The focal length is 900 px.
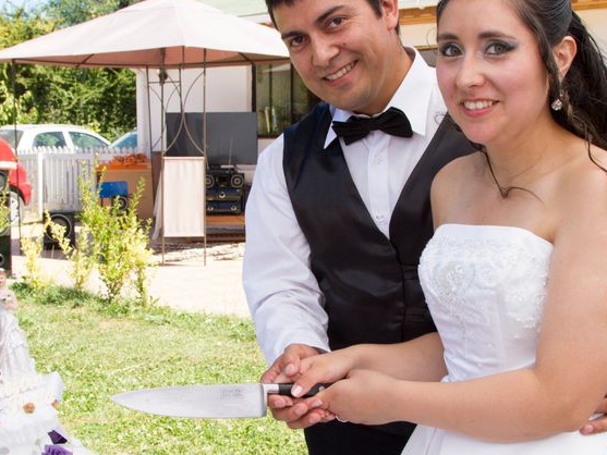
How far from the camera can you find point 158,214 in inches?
441

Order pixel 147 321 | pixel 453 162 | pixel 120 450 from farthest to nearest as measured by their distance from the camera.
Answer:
pixel 147 321 → pixel 120 450 → pixel 453 162

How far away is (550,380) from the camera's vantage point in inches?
61.6

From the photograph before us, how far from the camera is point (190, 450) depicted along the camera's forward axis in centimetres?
488

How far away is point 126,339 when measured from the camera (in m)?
7.08

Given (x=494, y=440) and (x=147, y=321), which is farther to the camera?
(x=147, y=321)

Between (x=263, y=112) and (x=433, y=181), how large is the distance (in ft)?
42.0

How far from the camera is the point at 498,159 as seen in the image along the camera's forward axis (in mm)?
1805

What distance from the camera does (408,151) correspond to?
7.85ft

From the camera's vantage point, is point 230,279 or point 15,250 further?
point 15,250

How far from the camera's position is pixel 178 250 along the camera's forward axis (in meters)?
12.3

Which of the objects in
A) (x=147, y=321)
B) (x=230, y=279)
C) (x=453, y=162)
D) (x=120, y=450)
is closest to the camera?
(x=453, y=162)

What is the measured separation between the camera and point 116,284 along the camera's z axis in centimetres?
827

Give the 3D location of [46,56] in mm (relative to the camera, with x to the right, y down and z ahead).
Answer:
(-3052, -2037, 10661)

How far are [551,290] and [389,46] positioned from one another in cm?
104

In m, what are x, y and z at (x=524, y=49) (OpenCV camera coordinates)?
(0.41, -0.33, 1.66)

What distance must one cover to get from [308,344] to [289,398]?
0.34 meters

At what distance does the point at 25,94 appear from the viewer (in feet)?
84.1

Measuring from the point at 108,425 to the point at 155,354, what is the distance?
1.42 metres

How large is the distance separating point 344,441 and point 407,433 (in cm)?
20

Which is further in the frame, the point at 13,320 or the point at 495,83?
the point at 13,320

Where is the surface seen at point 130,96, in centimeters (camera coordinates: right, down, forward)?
(-523, -396, 2714)

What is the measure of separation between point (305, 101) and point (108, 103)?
47.7 ft
